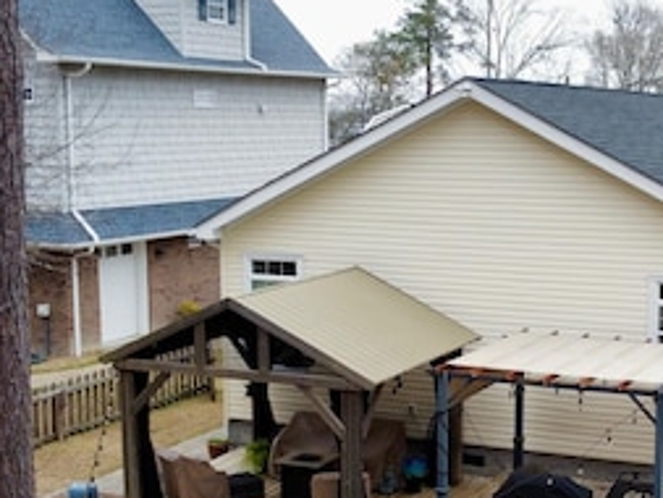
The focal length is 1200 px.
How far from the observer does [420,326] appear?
15.6m

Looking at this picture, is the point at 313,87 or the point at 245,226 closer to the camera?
the point at 245,226

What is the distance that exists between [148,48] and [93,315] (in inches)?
254

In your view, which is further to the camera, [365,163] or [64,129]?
[64,129]

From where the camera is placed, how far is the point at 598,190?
15540mm

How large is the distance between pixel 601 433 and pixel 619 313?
162 centimetres

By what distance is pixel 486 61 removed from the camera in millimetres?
56280

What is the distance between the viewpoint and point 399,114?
16.6m

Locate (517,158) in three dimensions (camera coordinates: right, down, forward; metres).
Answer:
(2.50, -1.22, 16.05)

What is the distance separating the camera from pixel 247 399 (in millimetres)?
18059

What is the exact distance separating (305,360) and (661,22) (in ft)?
209

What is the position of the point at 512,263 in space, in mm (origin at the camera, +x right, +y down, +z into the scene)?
(2469, 194, 16260)

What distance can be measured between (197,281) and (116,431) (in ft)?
32.5

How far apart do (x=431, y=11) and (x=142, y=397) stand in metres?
40.0

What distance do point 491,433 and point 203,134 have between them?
51.9 ft

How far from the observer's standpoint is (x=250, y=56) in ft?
105

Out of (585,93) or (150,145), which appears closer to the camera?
(585,93)

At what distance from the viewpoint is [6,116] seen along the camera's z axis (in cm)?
561

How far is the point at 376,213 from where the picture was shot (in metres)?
17.1

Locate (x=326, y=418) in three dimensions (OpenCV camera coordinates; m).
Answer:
(-0.05, 1.85, 13.17)

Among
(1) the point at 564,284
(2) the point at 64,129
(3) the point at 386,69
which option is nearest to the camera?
(1) the point at 564,284

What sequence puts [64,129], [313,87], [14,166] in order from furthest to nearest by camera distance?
[313,87], [64,129], [14,166]

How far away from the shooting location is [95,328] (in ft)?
86.9
